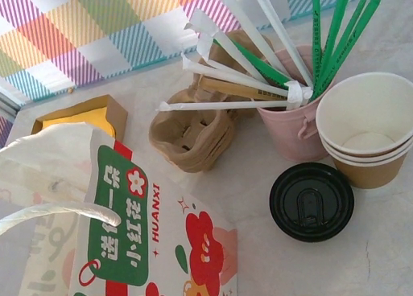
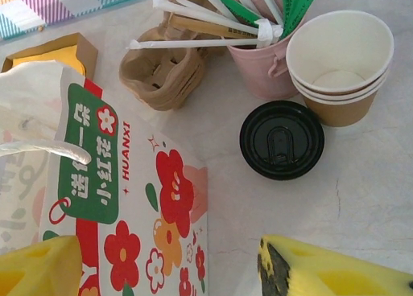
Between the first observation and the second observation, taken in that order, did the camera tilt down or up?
down
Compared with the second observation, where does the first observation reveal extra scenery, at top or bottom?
top
